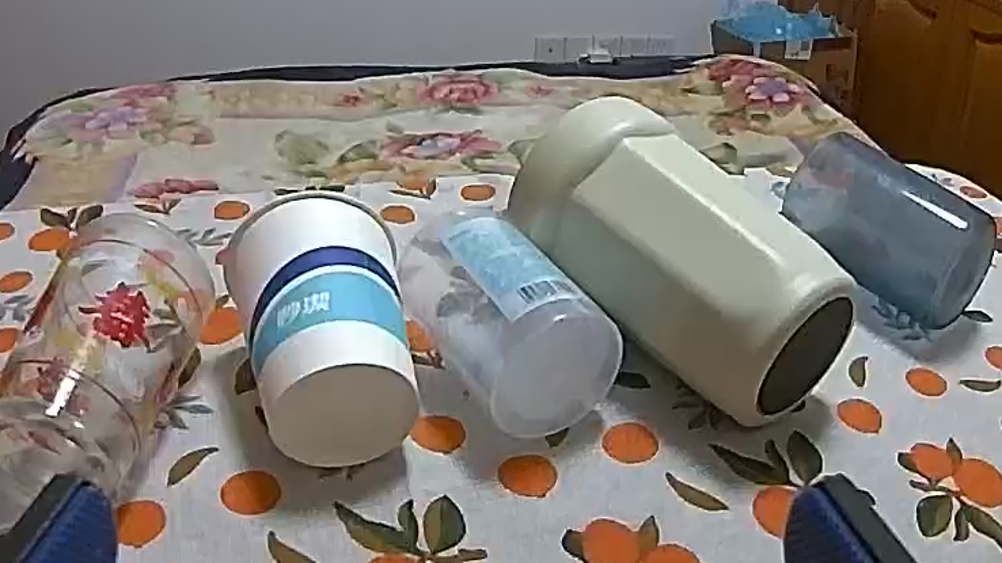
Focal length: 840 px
Width-wise, the paper cup at (306, 263) comes in at 2.1 inches.
Measured along its longest side, the paper cup at (306, 263) is about 4.1 inches.
From the lens, the paper cup at (306, 263) is about 11.5 inches away.
